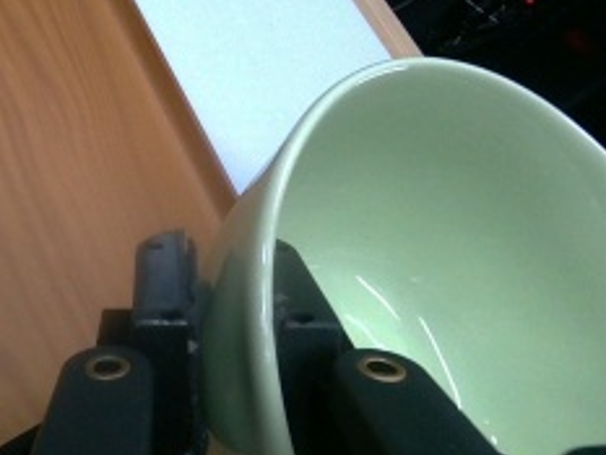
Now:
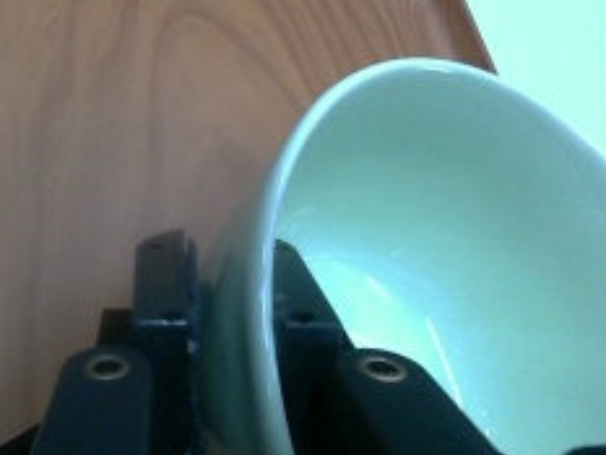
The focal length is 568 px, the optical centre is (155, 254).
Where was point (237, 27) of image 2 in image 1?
out of view
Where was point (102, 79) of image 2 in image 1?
out of view
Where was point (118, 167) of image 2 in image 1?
out of view
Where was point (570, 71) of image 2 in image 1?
out of view
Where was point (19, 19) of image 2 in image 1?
out of view
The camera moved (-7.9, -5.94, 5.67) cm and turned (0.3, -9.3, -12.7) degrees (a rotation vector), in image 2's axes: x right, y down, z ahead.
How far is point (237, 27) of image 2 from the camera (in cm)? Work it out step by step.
Match in image 1: out of view, so can't triangulate
Depth by eye ≈ 19.7 cm
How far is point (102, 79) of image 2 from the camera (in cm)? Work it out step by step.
Match in image 1: out of view, so can't triangulate
Depth by eye ≈ 16.5 cm
